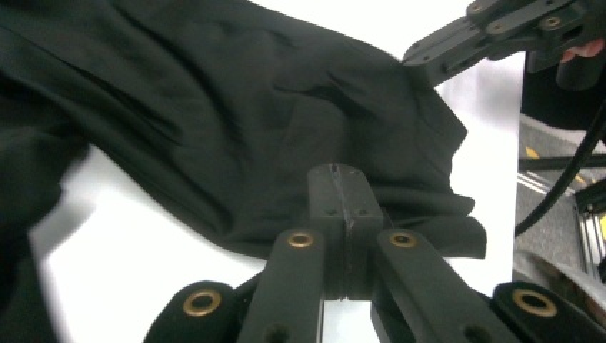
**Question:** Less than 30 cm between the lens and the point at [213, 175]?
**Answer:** Yep

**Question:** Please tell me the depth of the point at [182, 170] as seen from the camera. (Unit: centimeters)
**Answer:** 12

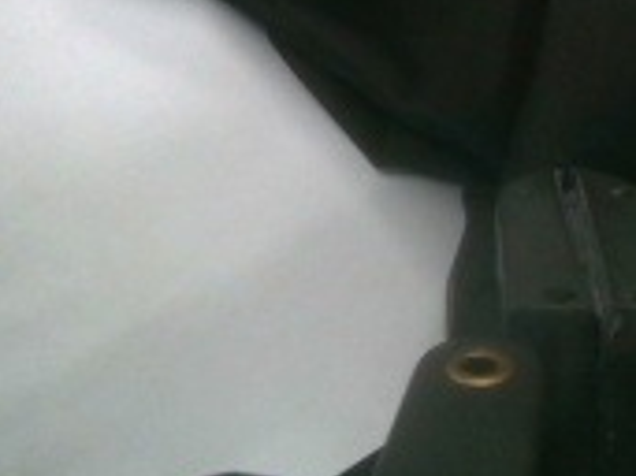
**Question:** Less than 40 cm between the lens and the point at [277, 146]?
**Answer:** Yep

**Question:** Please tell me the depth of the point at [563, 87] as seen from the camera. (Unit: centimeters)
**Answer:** 17

